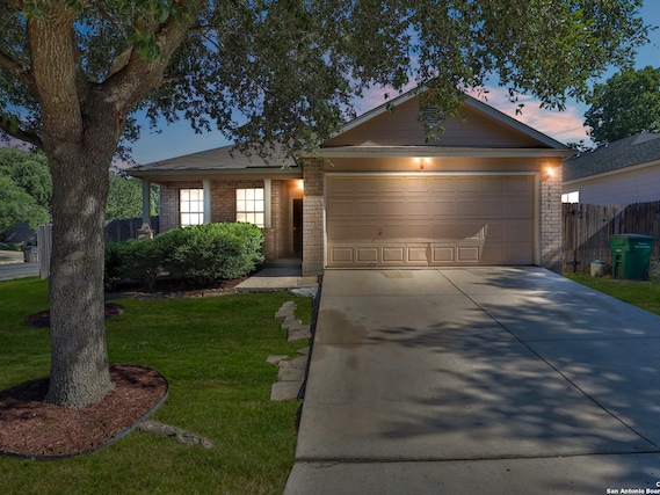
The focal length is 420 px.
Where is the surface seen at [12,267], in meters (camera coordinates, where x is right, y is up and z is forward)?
(-17.41, -1.08, 22.98)

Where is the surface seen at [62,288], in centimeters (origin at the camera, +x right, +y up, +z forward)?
(-246, -37, 384)

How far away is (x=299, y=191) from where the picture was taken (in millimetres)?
14879

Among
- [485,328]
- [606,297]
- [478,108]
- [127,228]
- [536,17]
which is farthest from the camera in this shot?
[127,228]

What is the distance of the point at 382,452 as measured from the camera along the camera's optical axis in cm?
303

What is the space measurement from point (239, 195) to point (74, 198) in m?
10.2

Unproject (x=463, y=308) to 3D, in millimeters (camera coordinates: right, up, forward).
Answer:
(2163, -997, 6729)

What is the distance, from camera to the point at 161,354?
5.80 meters

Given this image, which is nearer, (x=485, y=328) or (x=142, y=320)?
(x=485, y=328)

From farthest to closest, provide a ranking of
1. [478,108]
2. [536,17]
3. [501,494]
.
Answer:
[478,108] > [536,17] > [501,494]

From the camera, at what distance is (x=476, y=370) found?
4.36 m

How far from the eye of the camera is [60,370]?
3866 mm

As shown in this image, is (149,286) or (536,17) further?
(149,286)

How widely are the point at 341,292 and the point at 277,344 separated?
209 centimetres

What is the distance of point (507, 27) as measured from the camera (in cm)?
484

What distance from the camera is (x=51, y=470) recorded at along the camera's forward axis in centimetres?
305

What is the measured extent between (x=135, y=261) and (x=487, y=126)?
9.42 meters

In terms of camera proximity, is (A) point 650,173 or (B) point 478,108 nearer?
(B) point 478,108

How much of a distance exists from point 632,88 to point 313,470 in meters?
40.4

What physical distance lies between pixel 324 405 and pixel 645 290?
361 inches

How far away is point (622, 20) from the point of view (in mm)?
6235

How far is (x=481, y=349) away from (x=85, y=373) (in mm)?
4218

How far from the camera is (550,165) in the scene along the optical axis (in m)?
10.4
